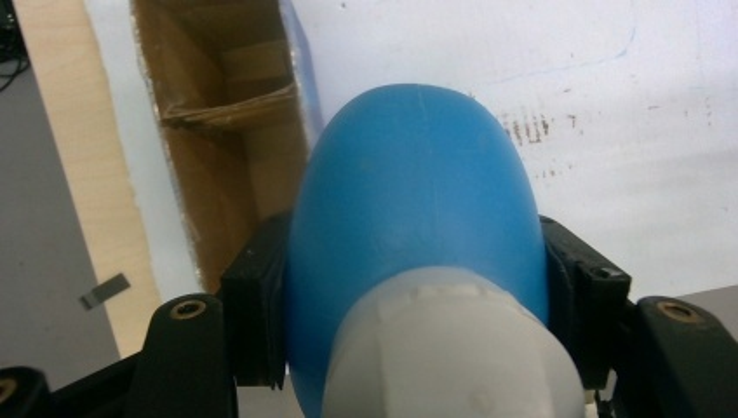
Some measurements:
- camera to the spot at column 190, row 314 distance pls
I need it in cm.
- approx. 6.8 centimeters
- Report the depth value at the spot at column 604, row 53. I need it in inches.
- approx. 17.0 inches
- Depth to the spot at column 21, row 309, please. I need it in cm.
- approx. 114.8 centimeters
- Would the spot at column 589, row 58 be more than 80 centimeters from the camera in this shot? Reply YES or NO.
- NO
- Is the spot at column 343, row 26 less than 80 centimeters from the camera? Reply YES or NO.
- YES
